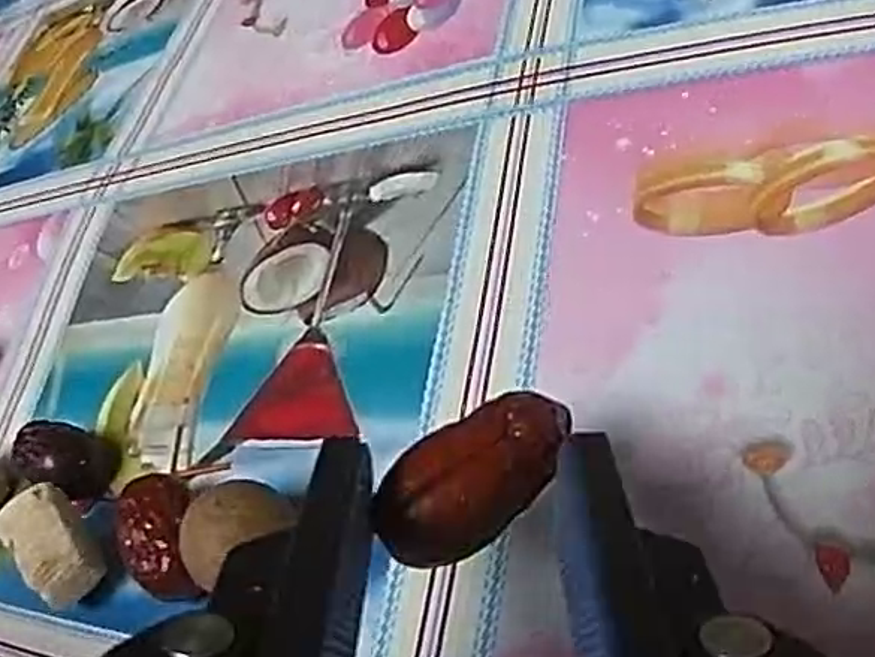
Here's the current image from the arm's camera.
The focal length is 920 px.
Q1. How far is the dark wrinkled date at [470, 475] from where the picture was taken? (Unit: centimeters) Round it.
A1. 12

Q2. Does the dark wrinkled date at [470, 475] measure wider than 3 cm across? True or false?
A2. false

